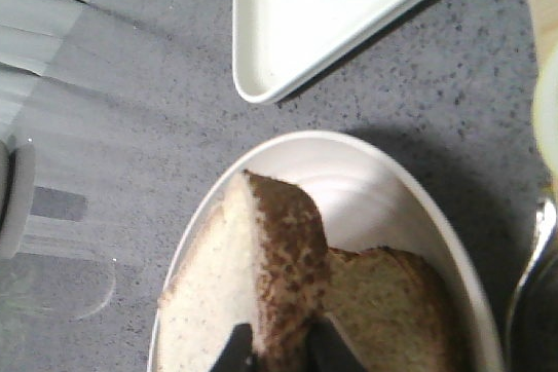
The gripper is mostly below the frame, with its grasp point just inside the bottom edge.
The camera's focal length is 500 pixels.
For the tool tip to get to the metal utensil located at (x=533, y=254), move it 7 centimeters to the right, 1 centimeter up and 3 centimeters forward.
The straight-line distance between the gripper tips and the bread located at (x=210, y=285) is 4 centimeters.
